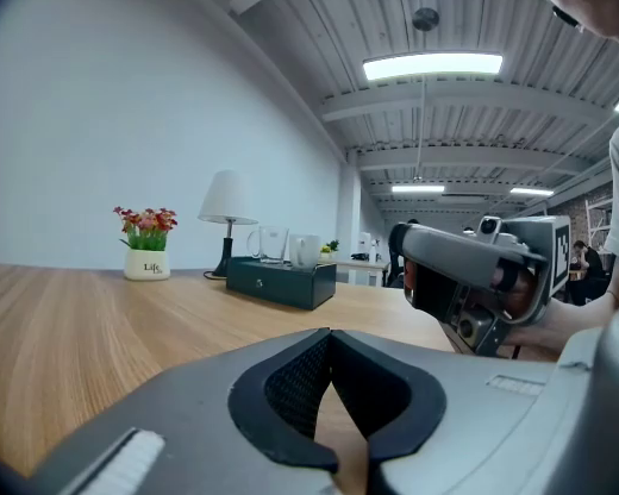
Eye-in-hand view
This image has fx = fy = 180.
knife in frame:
No
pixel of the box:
(x=280, y=282)
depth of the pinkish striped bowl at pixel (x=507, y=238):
No pinkish striped bowl in view
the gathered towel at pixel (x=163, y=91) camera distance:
No gathered towel in this image
